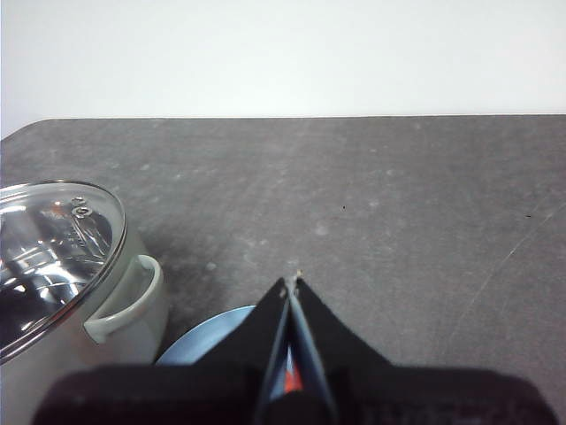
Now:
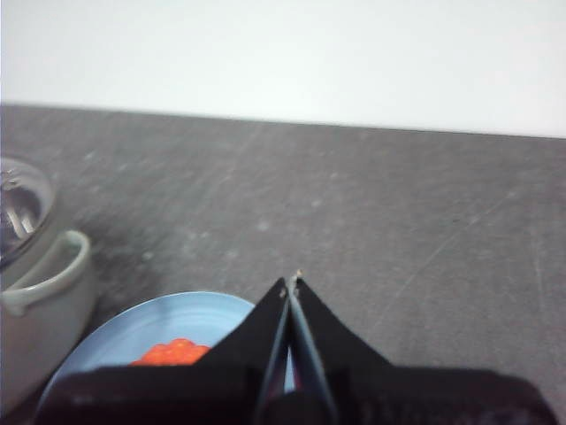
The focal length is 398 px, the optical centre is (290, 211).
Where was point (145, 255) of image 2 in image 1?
[209, 265]
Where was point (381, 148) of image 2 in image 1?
[438, 139]
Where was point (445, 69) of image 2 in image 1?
[506, 49]
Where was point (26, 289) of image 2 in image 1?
[108, 318]
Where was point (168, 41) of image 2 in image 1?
[213, 45]
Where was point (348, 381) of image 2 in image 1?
on the gripper
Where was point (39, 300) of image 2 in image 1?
[120, 327]
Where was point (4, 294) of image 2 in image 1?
[87, 323]
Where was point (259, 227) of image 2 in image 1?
[317, 232]
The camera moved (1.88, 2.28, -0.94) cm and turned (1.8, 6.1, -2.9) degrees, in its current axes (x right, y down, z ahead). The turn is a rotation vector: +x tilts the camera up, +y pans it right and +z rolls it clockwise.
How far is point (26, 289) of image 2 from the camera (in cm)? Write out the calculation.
Same point in image 1: (108, 318)
Lens distortion: small
Without the rotation = (108, 318) rotated by (-1.8, -6.1, 2.9) degrees = (46, 327)
Disparity in y = 327 - 289 = 38 px
Pixels from centre = 327 - 211 = 116 px
Depth = (focal length · move down - pixels from centre · move ahead) / disparity = (398 · 2.28 - 116 · (-0.94)) / 38 = (907.44 - (-109.04)) / 38 = 1016.48 / 38 = 26.7 cm
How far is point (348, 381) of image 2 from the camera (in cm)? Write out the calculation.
Same point in image 1: it moves with the camera, so can't triangulate
Depth ≈ 6.1 cm
